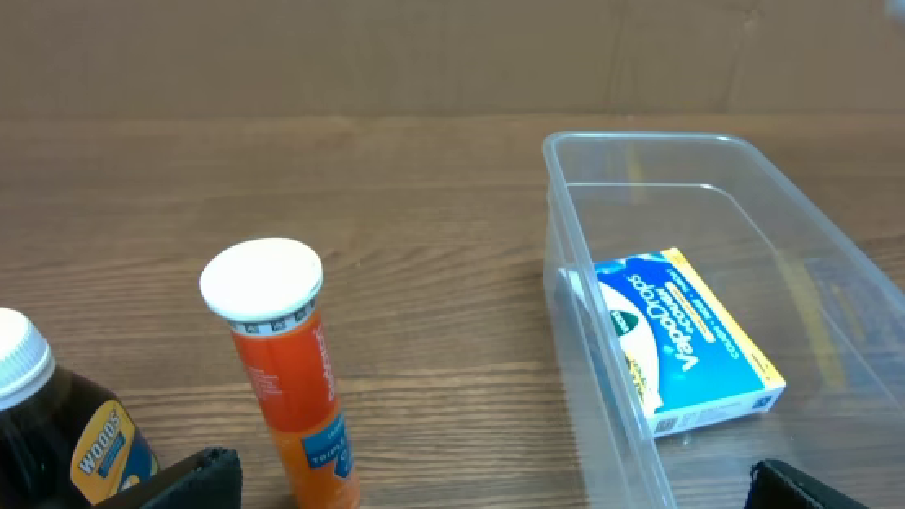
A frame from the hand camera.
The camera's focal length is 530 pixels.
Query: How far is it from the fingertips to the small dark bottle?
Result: Roughly 170 millimetres.
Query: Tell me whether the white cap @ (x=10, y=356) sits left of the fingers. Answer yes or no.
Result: Yes
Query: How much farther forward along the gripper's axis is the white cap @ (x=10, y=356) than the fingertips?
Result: About 64 millimetres along the axis.
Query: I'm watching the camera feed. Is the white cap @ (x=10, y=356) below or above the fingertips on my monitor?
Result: The white cap @ (x=10, y=356) appears above the fingertips in the photo.
